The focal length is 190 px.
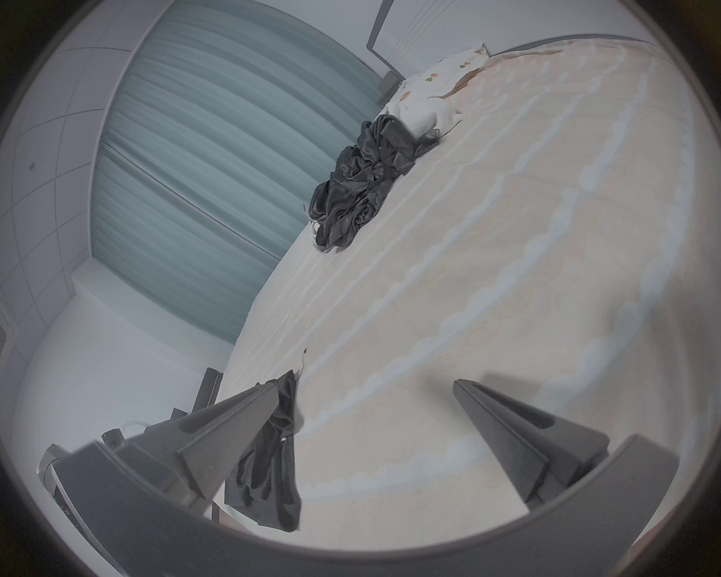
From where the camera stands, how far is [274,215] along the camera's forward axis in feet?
4.965

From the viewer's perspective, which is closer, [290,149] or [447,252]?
[447,252]

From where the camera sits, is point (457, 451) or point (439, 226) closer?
point (457, 451)

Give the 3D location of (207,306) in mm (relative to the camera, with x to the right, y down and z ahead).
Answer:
(-1849, 208, 1985)

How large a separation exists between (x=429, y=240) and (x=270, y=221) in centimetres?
166.5

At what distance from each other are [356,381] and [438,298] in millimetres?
110

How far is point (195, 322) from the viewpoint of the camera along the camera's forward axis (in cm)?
211.0

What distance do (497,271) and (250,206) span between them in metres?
1.794

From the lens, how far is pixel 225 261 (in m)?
1.692

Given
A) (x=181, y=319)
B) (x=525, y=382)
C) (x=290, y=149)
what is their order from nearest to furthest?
(x=525, y=382) < (x=290, y=149) < (x=181, y=319)

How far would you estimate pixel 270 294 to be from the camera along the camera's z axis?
0.987 meters

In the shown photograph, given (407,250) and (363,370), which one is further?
(407,250)

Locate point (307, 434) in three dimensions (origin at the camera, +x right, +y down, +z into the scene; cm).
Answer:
(-6.0, 16.9, 19.0)

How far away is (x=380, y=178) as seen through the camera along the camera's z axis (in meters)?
0.365

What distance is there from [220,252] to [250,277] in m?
0.390

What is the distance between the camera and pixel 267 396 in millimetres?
80

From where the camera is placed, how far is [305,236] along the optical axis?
1.010 meters

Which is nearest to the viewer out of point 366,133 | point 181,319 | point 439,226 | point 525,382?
point 525,382

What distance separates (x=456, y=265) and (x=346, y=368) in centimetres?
15.3

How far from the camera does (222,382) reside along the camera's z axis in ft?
3.082

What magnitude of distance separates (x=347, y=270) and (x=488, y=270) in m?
0.231

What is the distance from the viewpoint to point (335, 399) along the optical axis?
189mm

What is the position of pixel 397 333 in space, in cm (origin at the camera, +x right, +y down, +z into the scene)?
(3.4, 4.0, 17.3)
